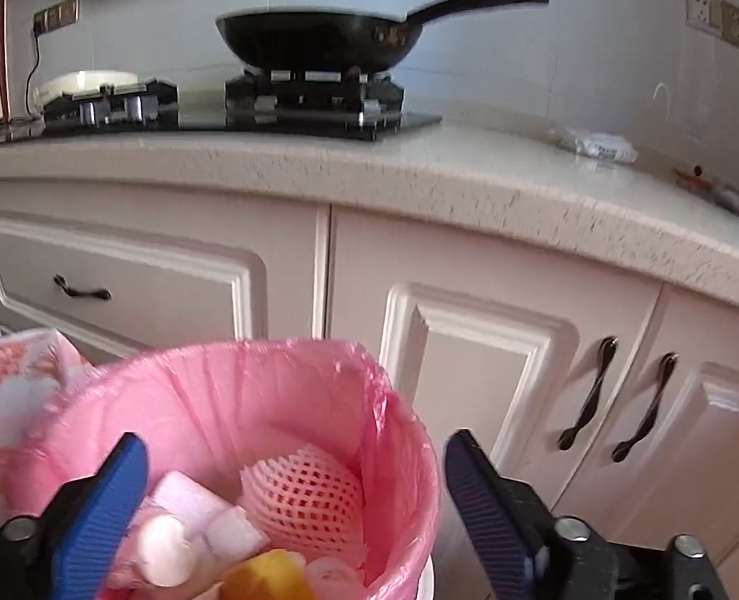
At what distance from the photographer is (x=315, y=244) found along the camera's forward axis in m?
0.392

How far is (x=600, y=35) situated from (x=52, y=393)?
3.307 feet

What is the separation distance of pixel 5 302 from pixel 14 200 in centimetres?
25.9

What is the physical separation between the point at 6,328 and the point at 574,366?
953 millimetres

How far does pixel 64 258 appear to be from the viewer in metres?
0.518

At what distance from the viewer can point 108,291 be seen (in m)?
0.514

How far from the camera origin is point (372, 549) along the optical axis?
0.893ft

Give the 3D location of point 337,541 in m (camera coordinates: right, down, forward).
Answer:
(-0.017, 0.164, 0.273)

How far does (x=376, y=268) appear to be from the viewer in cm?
38.5

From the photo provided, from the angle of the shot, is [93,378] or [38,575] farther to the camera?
[93,378]

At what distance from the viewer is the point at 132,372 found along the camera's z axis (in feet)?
0.906

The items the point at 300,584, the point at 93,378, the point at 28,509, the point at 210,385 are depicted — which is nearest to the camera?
the point at 28,509

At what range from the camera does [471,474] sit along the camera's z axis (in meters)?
0.109

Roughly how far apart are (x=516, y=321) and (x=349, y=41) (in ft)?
1.275

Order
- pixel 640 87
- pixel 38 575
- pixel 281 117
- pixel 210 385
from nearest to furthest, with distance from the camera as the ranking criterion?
pixel 38 575, pixel 210 385, pixel 281 117, pixel 640 87

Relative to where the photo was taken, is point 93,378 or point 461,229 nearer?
point 93,378

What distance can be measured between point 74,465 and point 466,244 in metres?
0.323

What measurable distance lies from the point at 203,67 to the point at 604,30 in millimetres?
889

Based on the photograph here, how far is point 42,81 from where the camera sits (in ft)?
3.456

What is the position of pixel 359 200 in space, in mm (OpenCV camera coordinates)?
(-6, -75, 333)

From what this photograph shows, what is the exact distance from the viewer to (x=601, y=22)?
0.645 metres

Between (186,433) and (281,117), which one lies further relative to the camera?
(281,117)

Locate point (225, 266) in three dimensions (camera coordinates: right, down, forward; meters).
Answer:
(-0.147, -0.035, 0.441)
